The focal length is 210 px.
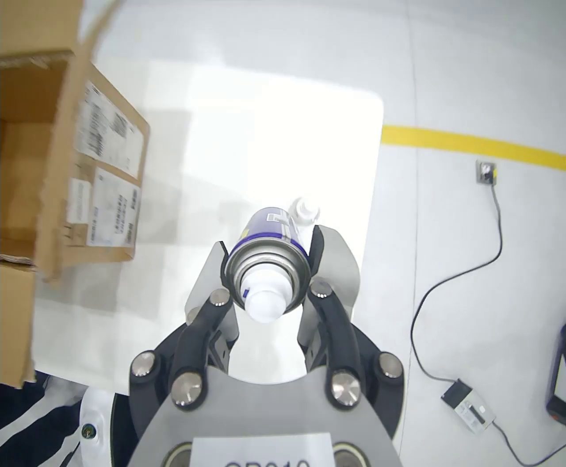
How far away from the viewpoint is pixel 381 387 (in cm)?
6.5

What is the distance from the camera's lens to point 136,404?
6.1 cm

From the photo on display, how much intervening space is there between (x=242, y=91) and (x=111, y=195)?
27.7 centimetres

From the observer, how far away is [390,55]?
3.545ft

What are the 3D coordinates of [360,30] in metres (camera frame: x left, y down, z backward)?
(-0.443, -1.090, -1.086)

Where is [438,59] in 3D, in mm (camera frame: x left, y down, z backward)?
(-890, -955, -1096)

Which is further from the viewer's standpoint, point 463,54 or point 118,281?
point 463,54

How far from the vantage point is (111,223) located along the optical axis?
0.951ft

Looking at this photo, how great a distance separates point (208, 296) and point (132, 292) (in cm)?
34.4

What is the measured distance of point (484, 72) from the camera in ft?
3.63

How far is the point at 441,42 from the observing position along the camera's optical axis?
111.0 cm

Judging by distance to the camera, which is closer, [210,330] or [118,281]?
[210,330]

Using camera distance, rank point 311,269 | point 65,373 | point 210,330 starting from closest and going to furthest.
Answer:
point 210,330
point 311,269
point 65,373

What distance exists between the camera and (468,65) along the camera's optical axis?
110.4cm

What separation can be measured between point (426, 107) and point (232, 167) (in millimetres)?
1221

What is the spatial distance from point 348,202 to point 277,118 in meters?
0.20

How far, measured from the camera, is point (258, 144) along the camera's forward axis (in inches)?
14.60

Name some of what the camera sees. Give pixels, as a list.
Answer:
- cardboard box (49, 146)
- purple-labelled spray can (275, 227)
